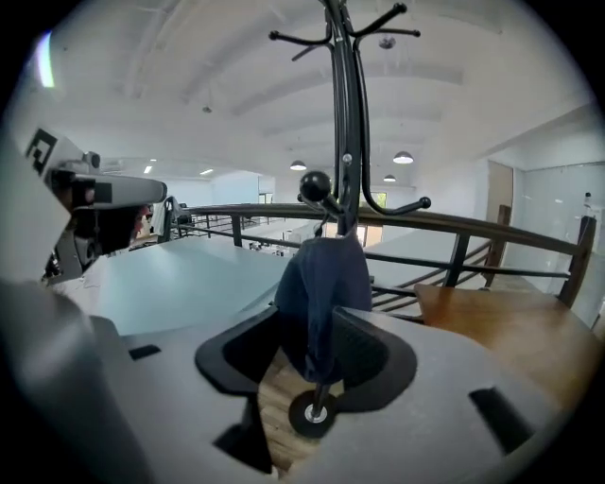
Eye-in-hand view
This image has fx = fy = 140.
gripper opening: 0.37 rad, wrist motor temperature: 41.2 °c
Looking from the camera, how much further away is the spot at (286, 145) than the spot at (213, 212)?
By about 3.69 meters.

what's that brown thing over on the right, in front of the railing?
it's a flat wooden surface, like a tabletop.

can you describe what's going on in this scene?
it's a fisheye view of a bright indoor space with a high white ceiling and hanging lamps. a black metal stand with curved hooks is in the middle with dark cloth hanging on it, and there's a railing behind it. grey gripper parts show along the bottom, and a wooden surface is off to the right.

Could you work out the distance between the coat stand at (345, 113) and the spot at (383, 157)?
I'd say 6.37 meters.

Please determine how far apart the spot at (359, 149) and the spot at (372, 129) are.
About 5.06 meters, straight-line.

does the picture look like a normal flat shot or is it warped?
warped, like a fisheye lens

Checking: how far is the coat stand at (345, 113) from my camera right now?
0.18 meters or so.

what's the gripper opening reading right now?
0.37 rad

